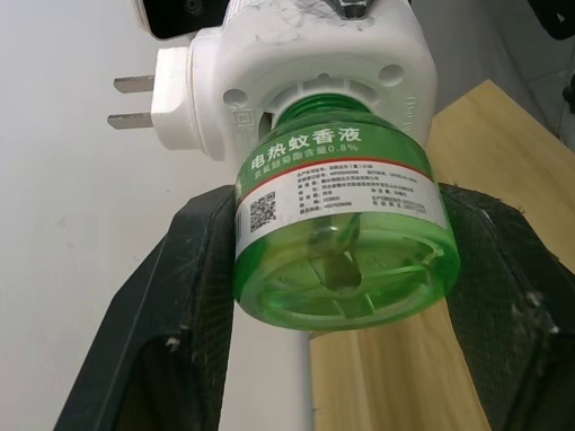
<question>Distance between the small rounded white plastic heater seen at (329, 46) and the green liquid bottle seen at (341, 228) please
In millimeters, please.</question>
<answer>My estimate is 43 mm.</answer>
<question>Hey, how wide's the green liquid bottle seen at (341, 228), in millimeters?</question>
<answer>37 mm wide.</answer>
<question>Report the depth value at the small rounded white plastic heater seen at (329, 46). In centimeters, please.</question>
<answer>It's 9.5 cm away.</answer>
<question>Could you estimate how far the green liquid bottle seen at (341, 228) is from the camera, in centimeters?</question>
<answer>That's 6.9 cm.</answer>
